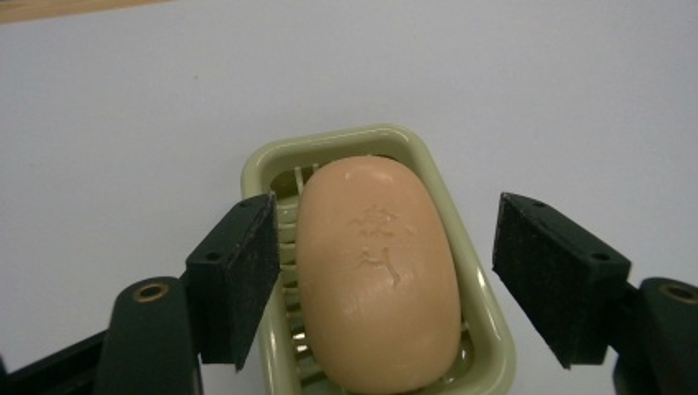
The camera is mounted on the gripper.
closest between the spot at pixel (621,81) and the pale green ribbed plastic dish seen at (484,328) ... pale green ribbed plastic dish seen at (484,328)
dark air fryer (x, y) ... not visible
